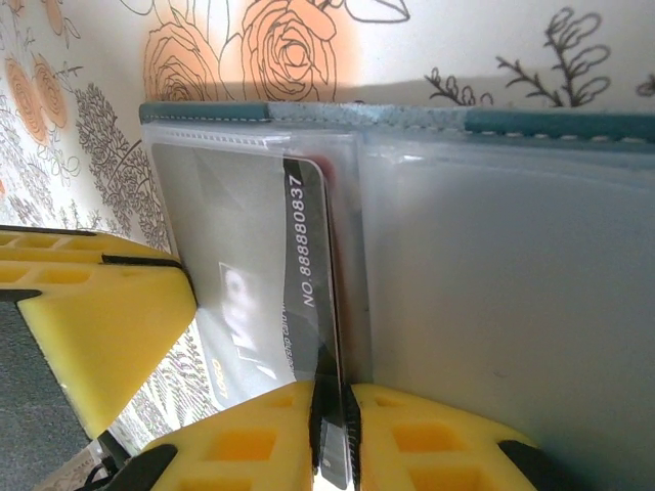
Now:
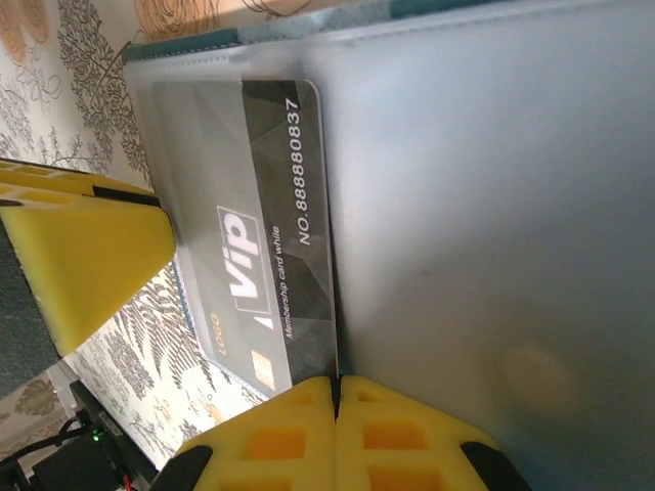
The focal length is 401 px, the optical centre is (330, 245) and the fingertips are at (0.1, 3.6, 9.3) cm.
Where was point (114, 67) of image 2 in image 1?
[129, 156]
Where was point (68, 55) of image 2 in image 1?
[86, 141]
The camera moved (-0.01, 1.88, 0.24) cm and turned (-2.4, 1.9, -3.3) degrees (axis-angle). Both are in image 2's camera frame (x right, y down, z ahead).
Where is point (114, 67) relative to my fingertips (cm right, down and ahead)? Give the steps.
Match in image 1: (129, 156)
Lens distortion: small
With the camera's turn undone = (129, 156) rotated by (2.4, -1.9, 3.3) degrees = (116, 124)
Parallax in y = 124 - 67 = 57 px
Pixels from centre = 124 - 245 = -121 px
Depth = (focal length * move down - pixels from centre * move ahead) / parallax = (401 * 1.88 - (-121) * 0.24) / 57 = (753.88 - (-29.04)) / 57 = 782.92 / 57 = 13.7 cm
Right of the camera ~ -7.5 cm
Down from the camera ~ -6.2 cm
From the fingertips = (right, down, depth) - fingertips = (-7.5, -6.2, 13.7) - (0.1, 3.6, 9.3) = (-7.6, -9.8, 4.4) cm
If I closed now, would that point be between the fingertips? no
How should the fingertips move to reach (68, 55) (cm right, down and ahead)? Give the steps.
Match in image 1: (86, 141)
Lens distortion: small
With the camera's turn undone = (86, 141) rotated by (2.4, -1.9, 3.3) degrees = (71, 106)
Parallax in y = 106 - 55 = 51 px
Pixels from centre = 106 - 245 = -139 px
Depth = (focal length * move down - pixels from centre * move ahead) / parallax = (401 * 1.88 - (-139) * 0.24) / 51 = (753.88 - (-33.36)) / 51 = 787.24 / 51 = 15.4 cm
Right of the camera ~ -10.2 cm
Down from the camera ~ -7.4 cm
From the fingertips = (right, down, depth) - fingertips = (-10.2, -7.4, 15.4) - (0.1, 3.6, 9.3) = (-10.3, -11.0, 6.1) cm
If I closed now, would that point be between the fingertips? no
